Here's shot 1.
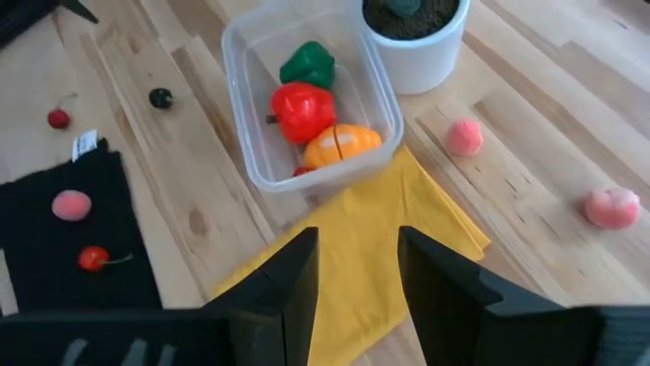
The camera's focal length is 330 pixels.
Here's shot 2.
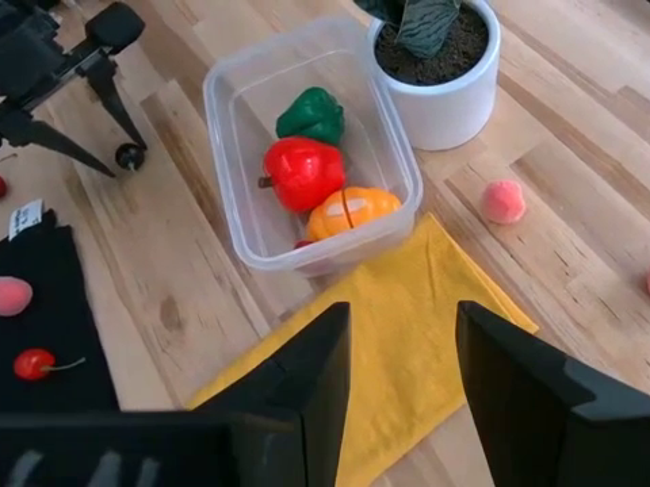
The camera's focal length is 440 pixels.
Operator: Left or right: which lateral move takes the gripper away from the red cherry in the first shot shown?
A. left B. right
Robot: B
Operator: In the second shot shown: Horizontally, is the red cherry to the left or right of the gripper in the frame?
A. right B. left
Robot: B
